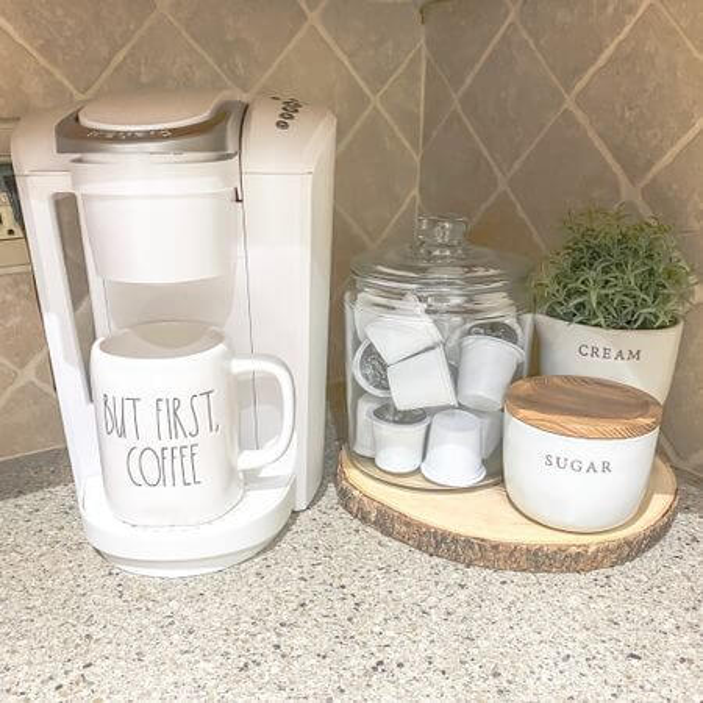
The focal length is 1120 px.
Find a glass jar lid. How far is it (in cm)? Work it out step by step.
Location: (444, 269)
Opposite edges: (353, 260), (524, 278)
Size in the image = √((524 - 353)² + (278 - 260)²) = 172 px
True size ≈ 12.6 cm
Distance = focal length × true size / size in the image = 1120 × 12.6 / 172 = 82.0 cm
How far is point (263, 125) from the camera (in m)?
0.742
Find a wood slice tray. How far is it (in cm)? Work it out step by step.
Location: (500, 522)
Opposite edges: (344, 506), (663, 535)
Size in the image = √((663 - 344)² + (535 - 506)²) = 320 px
True size ≈ 22.0 cm
Distance = focal length × true size / size in the image = 1120 × 22.0 / 320 = 77.0 cm
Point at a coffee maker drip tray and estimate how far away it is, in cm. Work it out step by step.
Location: (194, 538)
Opposite edges: (92, 545), (291, 510)
Size in the image = √((291 - 92)² + (545 - 510)²) = 202 px
True size ≈ 13.5 cm
Distance = focal length × true size / size in the image = 1120 × 13.5 / 202 = 74.9 cm
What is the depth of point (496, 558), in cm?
75.3
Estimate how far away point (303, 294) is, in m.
0.766
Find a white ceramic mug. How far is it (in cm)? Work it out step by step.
Location: (175, 422)
Opposite edges: (169, 322), (183, 524)
Size in the image = √((183 - 169)² + (524 - 322)²) = 202 px
True size ≈ 13.2 cm
Distance = focal length × true size / size in the image = 1120 × 13.2 / 202 = 73.2 cm
